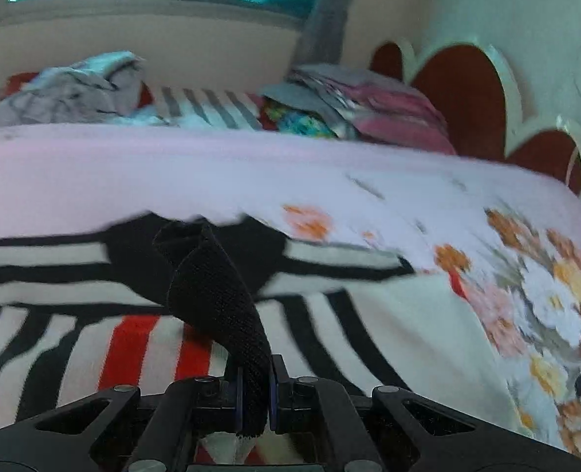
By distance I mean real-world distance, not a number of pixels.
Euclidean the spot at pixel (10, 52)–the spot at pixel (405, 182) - 1790 mm
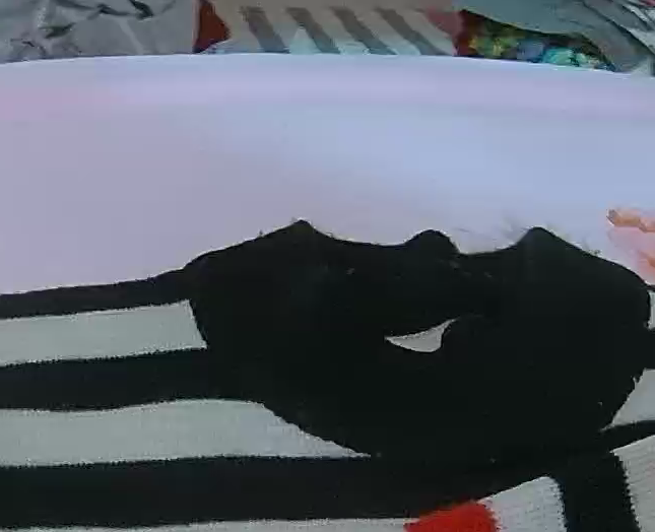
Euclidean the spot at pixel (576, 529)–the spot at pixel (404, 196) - 169 mm
